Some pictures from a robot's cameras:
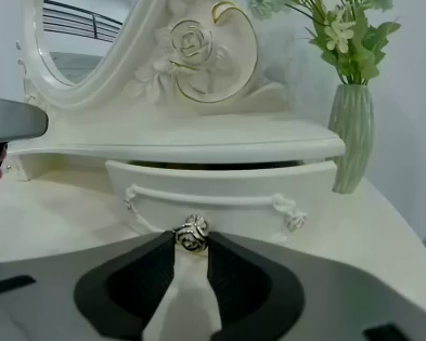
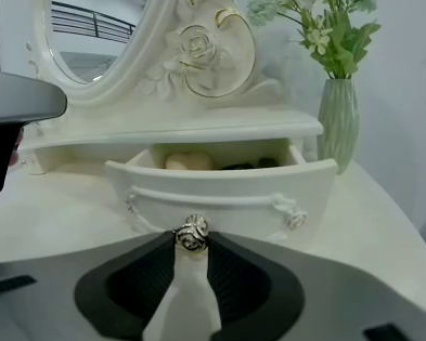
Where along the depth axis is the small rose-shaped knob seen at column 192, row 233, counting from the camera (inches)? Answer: approximately 4.3 inches
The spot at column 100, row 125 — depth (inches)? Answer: approximately 12.2 inches
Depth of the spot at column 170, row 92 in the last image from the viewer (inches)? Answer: approximately 9.7 inches
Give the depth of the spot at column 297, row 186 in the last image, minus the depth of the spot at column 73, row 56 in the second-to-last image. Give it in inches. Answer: -91.2 inches
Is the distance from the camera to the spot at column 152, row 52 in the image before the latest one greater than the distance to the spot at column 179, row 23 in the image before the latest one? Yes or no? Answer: yes
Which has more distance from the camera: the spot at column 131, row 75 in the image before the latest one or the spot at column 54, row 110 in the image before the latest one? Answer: the spot at column 54, row 110 in the image before the latest one
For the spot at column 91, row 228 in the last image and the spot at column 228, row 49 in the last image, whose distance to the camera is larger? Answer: the spot at column 228, row 49 in the last image
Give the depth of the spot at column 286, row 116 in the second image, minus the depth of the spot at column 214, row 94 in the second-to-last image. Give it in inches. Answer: -2.2 inches
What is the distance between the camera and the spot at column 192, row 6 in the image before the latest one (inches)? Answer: approximately 6.0 inches
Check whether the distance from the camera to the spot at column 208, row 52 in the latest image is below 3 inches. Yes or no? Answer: no
